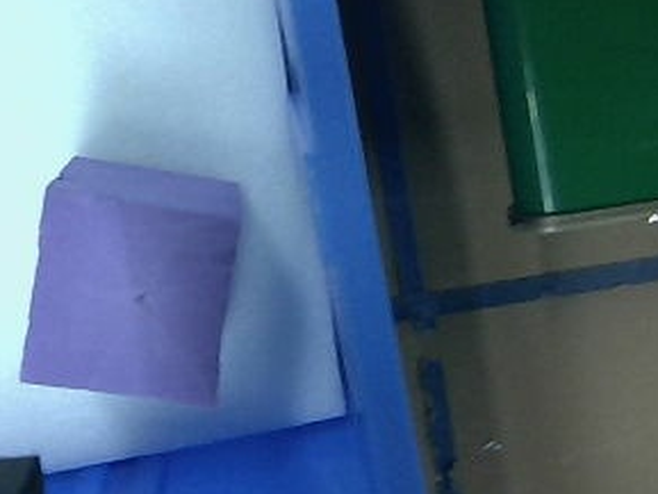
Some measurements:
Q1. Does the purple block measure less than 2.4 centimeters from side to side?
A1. No

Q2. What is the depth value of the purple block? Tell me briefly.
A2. The depth at the purple block is 31.9 centimeters.

